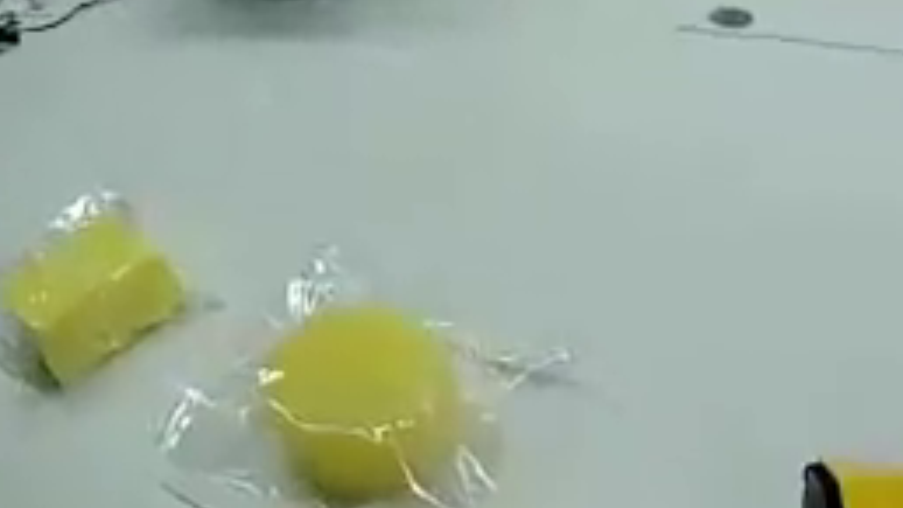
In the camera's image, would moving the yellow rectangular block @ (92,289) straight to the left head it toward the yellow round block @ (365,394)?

No

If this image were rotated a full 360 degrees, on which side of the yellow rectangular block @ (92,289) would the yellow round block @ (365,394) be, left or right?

Right

